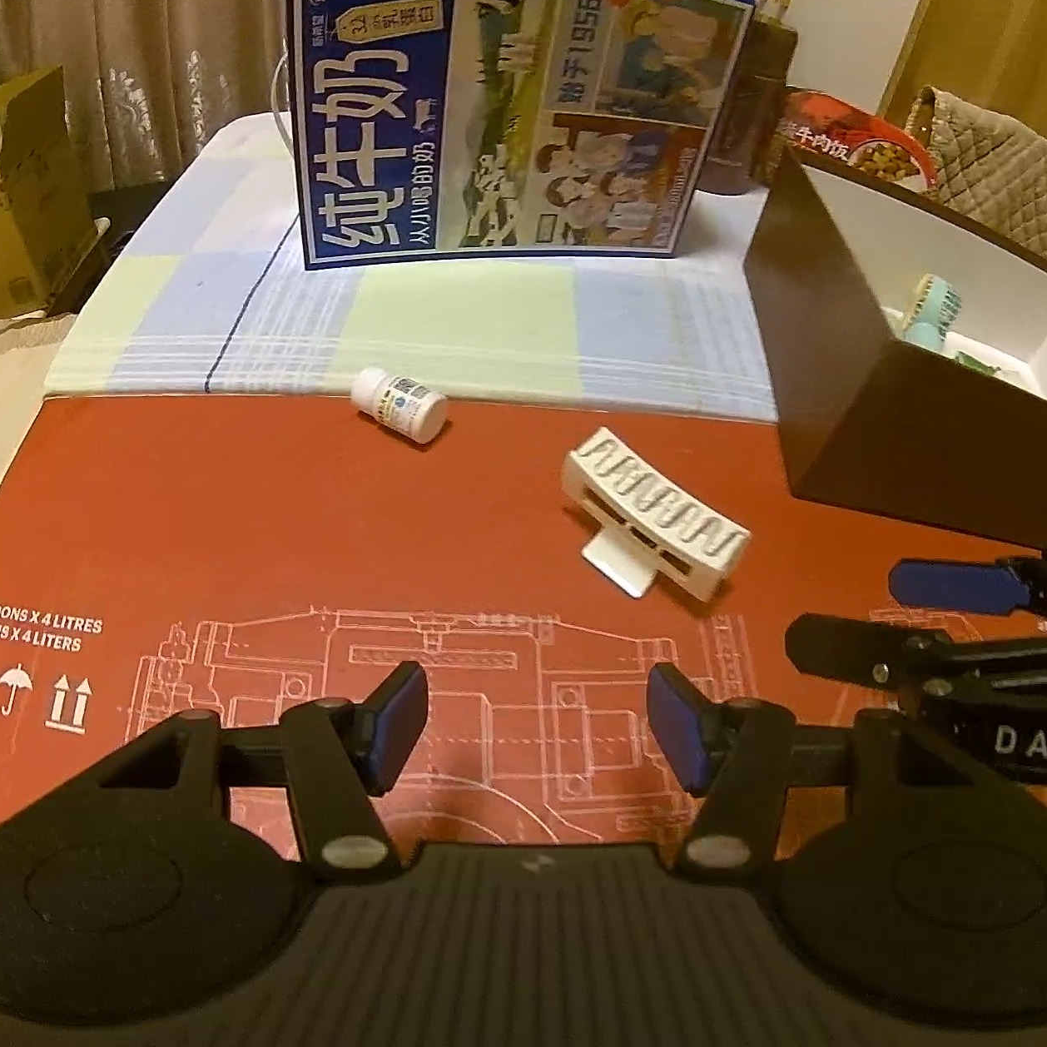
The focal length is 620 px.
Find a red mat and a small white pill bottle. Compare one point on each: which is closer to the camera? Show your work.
Red mat: pixel (223, 528), depth ≈ 27.2 cm
Small white pill bottle: pixel (402, 405), depth ≈ 30.1 cm
Comparison: 27.2 < 30.1
Closer to the camera: red mat
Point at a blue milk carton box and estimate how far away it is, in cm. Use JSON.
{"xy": [506, 129], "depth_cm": 32.8}
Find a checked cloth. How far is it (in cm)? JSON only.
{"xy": [473, 329], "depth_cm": 36.9}
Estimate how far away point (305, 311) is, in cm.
36.1
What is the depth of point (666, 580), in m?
0.290
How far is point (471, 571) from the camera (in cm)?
28.0
